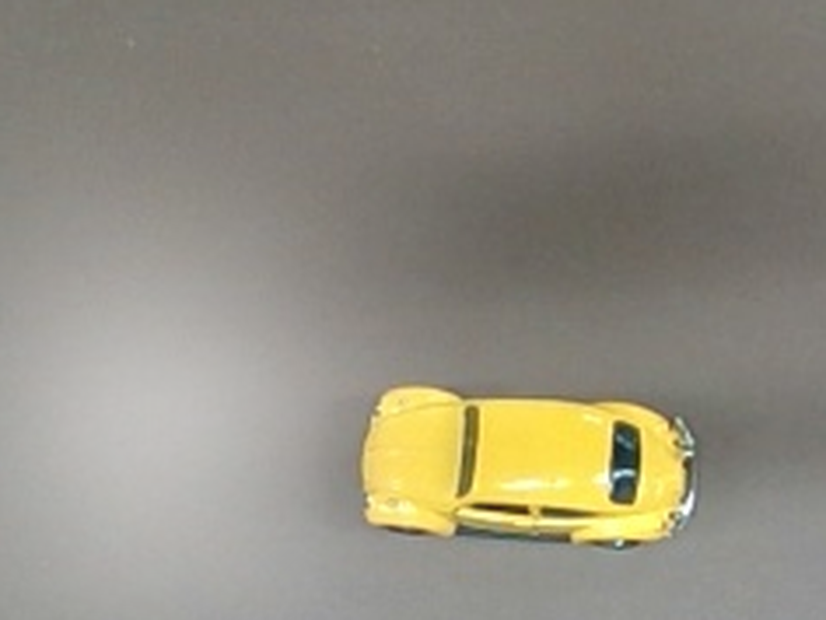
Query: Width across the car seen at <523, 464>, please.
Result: around 4.5 centimetres
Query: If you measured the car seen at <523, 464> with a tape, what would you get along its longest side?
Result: around 10.9 centimetres
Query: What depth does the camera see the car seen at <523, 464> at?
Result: around 42.6 centimetres
